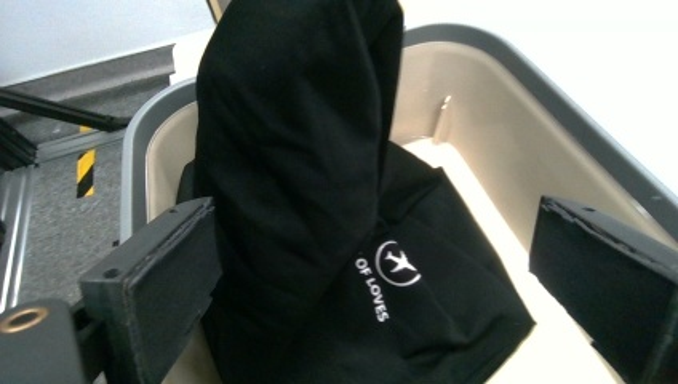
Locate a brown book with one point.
Not found.

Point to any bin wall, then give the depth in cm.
[494, 120], 20.3 cm

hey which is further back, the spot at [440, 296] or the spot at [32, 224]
spot at [32, 224]

